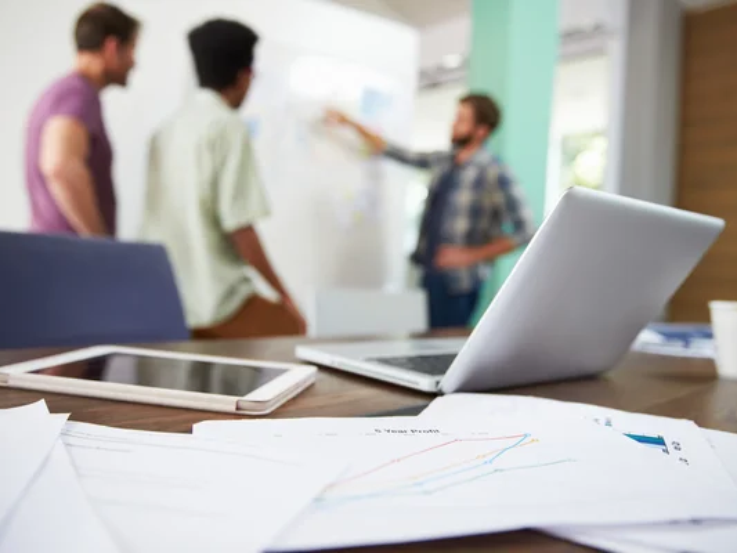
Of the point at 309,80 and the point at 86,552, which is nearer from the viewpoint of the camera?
the point at 86,552

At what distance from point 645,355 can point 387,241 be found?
2.12m

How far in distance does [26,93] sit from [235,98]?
30.9 inches

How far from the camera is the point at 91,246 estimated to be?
1196 mm

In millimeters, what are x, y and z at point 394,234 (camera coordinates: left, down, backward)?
(-140, -226, -3256)

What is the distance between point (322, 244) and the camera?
2.87 m

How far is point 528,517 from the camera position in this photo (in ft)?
1.03

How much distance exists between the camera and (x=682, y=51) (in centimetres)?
449

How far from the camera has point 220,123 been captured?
2.42m

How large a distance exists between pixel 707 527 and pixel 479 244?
9.48 ft

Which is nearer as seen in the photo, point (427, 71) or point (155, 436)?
point (155, 436)

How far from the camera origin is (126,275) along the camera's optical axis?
123 cm

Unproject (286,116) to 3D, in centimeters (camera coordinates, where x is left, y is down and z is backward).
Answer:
(36, -71, -270)

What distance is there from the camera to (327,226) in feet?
9.44

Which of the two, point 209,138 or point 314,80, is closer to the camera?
point 209,138

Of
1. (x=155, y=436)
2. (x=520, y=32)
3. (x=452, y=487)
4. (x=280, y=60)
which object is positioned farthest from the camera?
(x=520, y=32)

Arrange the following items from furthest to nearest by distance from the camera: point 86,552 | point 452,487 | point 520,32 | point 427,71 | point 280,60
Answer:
point 427,71 → point 520,32 → point 280,60 → point 452,487 → point 86,552

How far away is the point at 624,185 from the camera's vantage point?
13.9ft

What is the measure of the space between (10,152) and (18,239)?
3.39 feet

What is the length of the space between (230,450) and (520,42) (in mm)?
3250

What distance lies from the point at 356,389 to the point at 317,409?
0.12 meters

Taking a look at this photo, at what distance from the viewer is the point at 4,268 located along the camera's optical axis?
1050mm

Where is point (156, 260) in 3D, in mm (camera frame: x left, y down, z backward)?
(457, -34, -1305)
